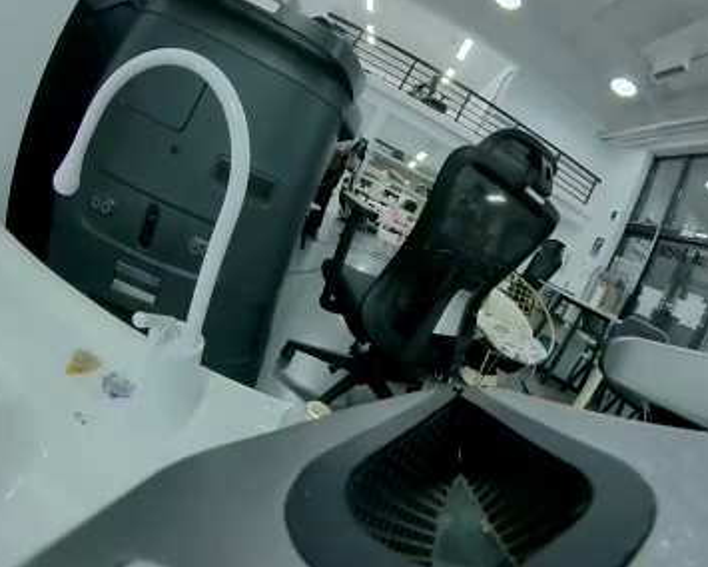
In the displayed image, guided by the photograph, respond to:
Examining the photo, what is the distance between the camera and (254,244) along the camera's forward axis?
0.592 meters

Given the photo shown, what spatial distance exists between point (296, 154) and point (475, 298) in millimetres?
603

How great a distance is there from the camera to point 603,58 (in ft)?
10.401

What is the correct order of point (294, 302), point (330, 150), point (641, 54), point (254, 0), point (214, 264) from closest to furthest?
point (214, 264), point (254, 0), point (330, 150), point (294, 302), point (641, 54)

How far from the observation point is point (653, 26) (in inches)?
78.94

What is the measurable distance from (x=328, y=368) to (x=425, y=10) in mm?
6076

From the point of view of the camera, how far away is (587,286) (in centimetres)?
476.7

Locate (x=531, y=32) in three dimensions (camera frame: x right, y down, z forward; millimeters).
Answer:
(2825, -4529, 3657)

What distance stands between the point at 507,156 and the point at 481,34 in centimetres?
582.1

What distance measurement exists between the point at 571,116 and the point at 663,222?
2.958m

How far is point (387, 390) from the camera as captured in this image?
1119mm

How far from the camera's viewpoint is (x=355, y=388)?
1264 millimetres

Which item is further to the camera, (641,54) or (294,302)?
(641,54)

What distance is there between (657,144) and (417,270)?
6.451 metres

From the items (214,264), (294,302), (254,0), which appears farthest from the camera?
(294,302)

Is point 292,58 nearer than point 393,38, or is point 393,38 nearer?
point 292,58

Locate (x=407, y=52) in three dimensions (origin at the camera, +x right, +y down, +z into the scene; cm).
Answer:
(70.5, -417.7, 458.7)

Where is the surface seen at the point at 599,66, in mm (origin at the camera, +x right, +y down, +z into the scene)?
(4127, -3967, 3369)

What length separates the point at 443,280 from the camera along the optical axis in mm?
810

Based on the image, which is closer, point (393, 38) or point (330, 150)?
point (330, 150)

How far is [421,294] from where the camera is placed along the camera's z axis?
32.29 inches

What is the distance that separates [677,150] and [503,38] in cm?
403.4

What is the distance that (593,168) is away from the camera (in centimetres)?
479.5
